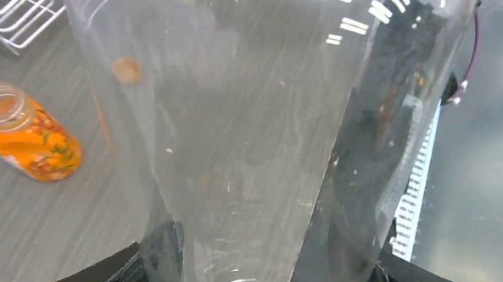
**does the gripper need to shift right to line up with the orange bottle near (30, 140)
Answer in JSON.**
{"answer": false}

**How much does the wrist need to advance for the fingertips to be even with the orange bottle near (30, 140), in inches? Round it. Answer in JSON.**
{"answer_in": 6}

